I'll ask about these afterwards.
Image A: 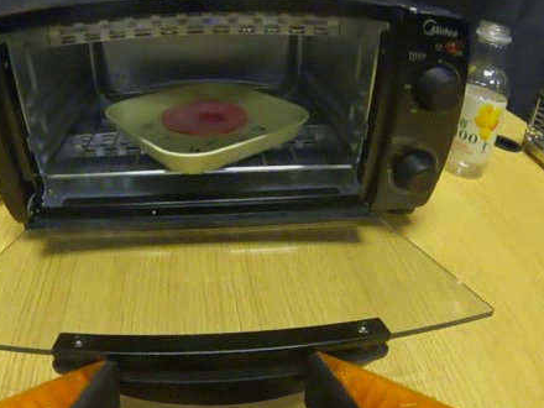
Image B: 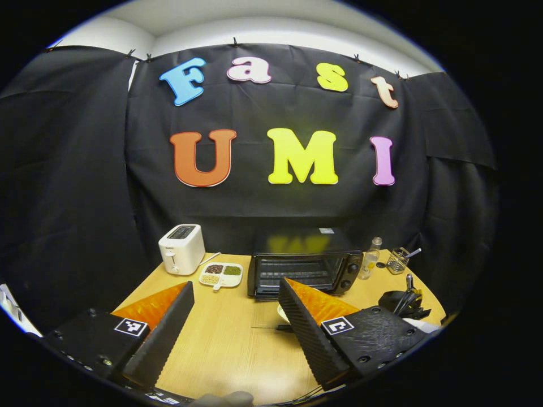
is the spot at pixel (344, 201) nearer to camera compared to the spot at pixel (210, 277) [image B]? no
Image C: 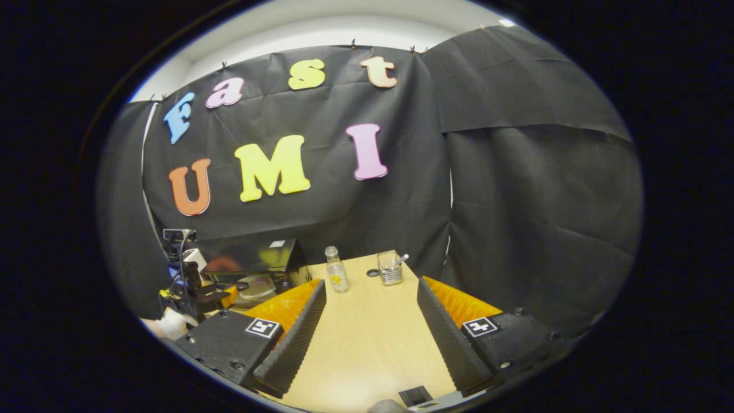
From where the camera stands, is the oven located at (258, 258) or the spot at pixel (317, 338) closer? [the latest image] the spot at pixel (317, 338)
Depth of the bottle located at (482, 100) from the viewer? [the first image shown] 33.7 cm
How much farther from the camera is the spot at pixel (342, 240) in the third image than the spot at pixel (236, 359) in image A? 69.8 cm
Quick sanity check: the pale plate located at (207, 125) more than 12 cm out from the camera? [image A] yes
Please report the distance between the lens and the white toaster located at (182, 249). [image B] 52.5 cm
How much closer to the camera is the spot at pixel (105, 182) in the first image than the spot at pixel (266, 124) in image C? 41.1 cm
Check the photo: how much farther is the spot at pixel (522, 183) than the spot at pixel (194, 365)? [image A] 24.5 cm
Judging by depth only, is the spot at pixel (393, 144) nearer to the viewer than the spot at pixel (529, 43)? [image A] yes
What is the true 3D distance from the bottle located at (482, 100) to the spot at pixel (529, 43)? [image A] 54.1 cm
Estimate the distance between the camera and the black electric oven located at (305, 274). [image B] 56.1 cm
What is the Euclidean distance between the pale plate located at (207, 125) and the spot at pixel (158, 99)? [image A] 7.6 cm
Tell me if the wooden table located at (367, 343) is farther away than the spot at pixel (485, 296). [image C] no
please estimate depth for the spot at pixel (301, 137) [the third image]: 73.1 cm
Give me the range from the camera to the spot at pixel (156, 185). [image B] 70.1 cm
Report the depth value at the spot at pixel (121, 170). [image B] 58.3 cm
